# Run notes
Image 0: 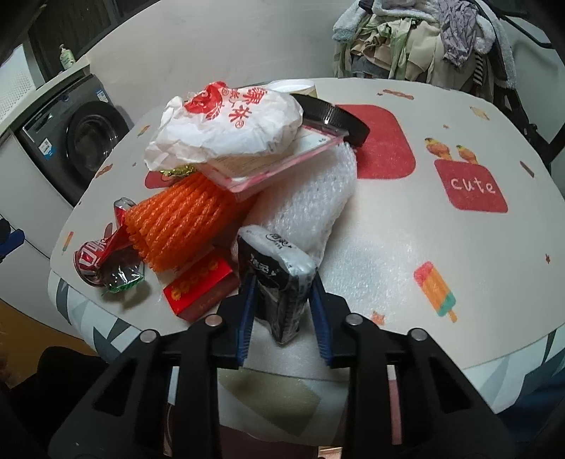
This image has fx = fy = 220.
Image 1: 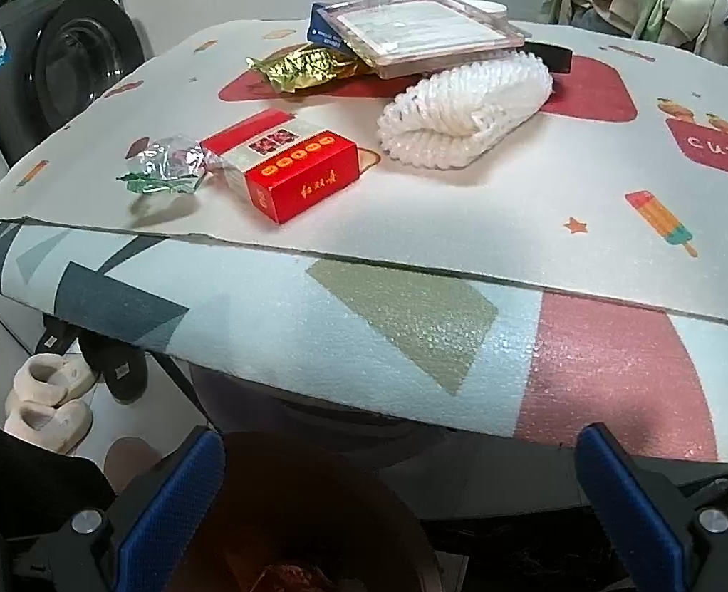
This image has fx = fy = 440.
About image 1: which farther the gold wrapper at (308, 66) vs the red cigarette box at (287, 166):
the gold wrapper
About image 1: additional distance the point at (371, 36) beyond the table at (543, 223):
6 centimetres
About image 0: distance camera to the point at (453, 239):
15 centimetres
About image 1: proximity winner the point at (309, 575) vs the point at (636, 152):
the point at (636, 152)
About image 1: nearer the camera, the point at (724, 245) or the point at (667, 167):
the point at (724, 245)
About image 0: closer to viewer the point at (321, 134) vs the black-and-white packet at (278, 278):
the black-and-white packet at (278, 278)
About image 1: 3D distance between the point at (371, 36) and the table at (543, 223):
17 centimetres
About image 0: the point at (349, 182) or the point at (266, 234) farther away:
the point at (349, 182)
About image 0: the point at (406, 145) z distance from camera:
23 centimetres
